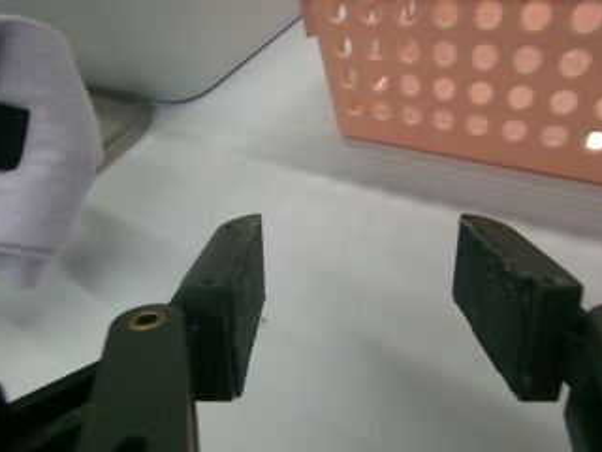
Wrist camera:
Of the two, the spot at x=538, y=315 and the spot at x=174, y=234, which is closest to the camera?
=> The spot at x=538, y=315
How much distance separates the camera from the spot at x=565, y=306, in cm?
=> 6.7 centimeters
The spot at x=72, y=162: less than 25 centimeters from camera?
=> Yep
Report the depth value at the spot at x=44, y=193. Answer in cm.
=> 15.8 centimeters
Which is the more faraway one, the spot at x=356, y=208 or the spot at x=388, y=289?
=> The spot at x=356, y=208
